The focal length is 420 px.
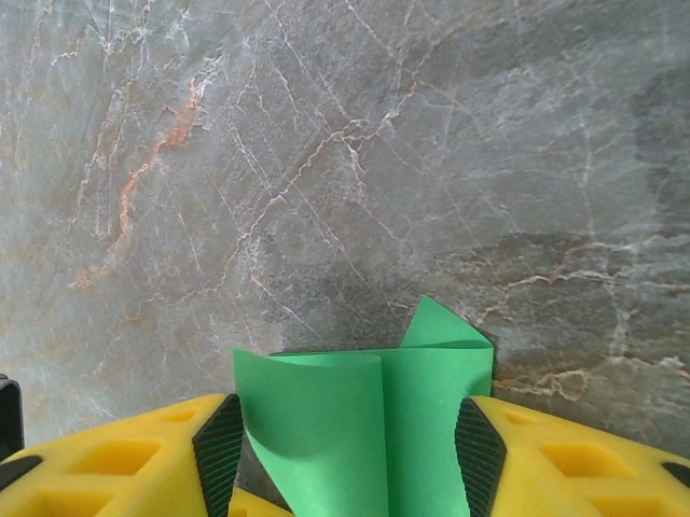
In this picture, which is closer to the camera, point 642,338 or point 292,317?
point 642,338

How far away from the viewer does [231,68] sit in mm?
118

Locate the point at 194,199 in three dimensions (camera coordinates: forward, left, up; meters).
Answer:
(0.143, 0.053, 0.019)

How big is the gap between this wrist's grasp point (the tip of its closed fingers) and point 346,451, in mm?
18

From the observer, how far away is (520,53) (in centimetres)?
7.2

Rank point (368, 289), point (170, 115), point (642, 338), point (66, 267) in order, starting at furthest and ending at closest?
point (66, 267)
point (170, 115)
point (368, 289)
point (642, 338)

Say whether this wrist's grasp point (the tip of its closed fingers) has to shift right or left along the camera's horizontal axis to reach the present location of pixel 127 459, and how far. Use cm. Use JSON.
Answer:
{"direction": "left", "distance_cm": 3.9}

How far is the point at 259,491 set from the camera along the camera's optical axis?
0.158 m

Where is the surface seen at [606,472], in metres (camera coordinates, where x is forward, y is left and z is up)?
(0.065, -0.040, -0.034)

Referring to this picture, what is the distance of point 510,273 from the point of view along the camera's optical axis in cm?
8.1

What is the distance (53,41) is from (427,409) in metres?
0.219

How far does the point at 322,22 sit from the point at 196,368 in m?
0.134

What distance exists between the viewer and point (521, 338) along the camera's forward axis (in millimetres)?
82

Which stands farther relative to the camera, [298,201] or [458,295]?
[298,201]

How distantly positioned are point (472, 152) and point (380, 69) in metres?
0.027

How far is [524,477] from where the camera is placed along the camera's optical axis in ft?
0.200

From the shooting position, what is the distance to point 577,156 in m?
0.070

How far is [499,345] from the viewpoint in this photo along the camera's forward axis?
8.5 cm

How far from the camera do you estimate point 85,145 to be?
0.621 ft

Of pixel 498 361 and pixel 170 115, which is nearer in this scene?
pixel 498 361

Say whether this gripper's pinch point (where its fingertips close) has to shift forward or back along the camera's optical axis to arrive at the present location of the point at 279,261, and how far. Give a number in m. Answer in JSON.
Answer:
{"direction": "forward", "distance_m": 0.029}

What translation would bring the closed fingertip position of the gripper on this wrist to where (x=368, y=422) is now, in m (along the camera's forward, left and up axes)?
(0.011, -0.004, -0.007)

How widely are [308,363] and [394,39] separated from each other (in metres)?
0.081

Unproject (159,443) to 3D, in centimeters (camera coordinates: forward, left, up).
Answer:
(6.9, 3.2, -3.1)

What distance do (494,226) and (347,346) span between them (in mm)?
52

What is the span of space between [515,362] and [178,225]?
4.83 inches

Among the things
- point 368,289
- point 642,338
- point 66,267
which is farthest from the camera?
point 66,267
